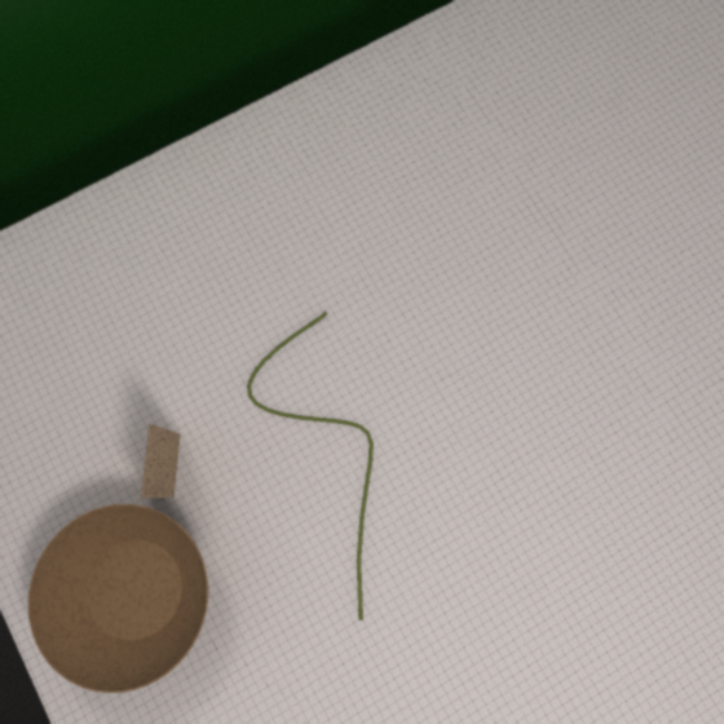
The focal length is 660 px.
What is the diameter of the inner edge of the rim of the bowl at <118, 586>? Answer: 15.5 cm
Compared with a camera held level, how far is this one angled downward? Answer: 79°
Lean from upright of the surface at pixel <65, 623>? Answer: 41°
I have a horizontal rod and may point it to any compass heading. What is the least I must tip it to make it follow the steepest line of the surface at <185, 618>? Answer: 48°
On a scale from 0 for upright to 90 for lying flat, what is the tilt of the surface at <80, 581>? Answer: 46°
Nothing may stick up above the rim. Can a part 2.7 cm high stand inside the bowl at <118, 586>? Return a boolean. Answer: True
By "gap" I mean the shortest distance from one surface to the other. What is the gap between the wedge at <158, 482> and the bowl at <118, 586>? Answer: 0.8 cm
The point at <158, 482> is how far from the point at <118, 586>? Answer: 11.6 cm
